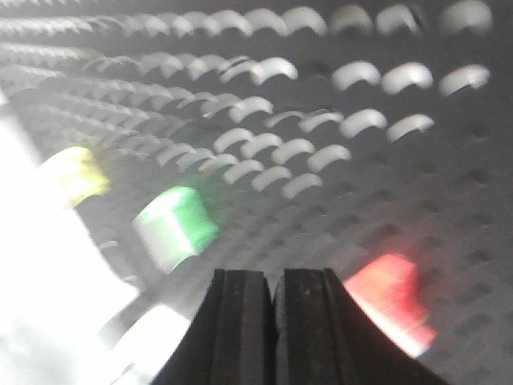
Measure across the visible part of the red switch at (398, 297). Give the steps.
Real size ~ 4.2 cm
Edge pixels: (369, 264), (433, 338)
Size in the image = sqrt((433 - 369)**2 + (338 - 264)**2) = 98 px
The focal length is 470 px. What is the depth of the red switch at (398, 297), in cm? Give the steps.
Depth = focal length * real size / size in the image = 470 * 4.2 / 98 = 20.1 cm
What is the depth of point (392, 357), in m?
0.076
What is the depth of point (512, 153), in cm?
13.5
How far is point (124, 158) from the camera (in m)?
0.292
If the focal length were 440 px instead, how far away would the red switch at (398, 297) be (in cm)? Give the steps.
Depth = focal length * real size / size in the image = 440 * 4.2 / 98 = 18.9 cm
